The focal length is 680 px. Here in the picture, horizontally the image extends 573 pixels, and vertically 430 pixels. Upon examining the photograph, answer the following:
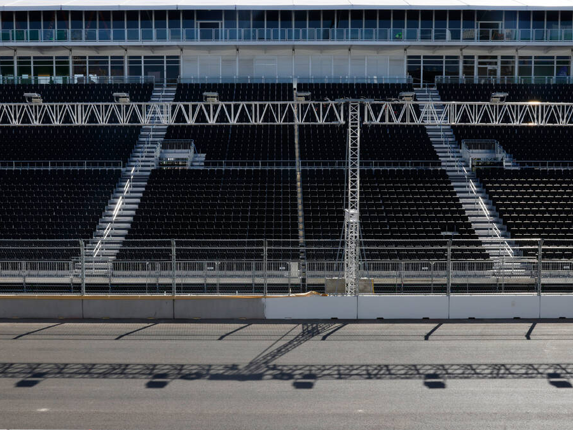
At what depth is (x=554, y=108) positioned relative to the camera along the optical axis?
33.1m

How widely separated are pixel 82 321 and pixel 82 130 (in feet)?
72.2

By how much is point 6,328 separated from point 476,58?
34.8 meters

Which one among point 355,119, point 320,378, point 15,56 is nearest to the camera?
point 320,378

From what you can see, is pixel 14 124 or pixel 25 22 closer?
pixel 14 124

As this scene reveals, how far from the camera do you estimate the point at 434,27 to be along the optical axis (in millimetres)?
42043

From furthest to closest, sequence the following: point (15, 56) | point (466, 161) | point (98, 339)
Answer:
point (15, 56)
point (466, 161)
point (98, 339)

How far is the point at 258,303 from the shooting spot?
19.4 m

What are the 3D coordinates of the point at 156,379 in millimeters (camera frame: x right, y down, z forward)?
(-2542, 3222, 13351)

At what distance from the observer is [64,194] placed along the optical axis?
3175 centimetres

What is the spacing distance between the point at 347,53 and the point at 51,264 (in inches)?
1104

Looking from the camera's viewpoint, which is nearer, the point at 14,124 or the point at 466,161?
the point at 14,124

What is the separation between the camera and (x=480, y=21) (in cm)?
4211

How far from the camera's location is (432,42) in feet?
135

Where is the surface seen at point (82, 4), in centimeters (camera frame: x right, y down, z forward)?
(-1261, -1302, 4237)

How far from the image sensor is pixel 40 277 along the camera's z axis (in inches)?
797

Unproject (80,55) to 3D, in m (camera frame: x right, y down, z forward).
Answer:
(-13.03, -10.07, 43.23)

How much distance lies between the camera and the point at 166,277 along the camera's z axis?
65.1 ft

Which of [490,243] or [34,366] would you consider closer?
[34,366]

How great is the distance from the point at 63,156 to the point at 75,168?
1614 mm

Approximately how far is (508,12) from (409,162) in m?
13.9

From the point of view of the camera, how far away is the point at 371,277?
19923 millimetres

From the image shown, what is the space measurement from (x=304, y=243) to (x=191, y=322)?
6.18 m
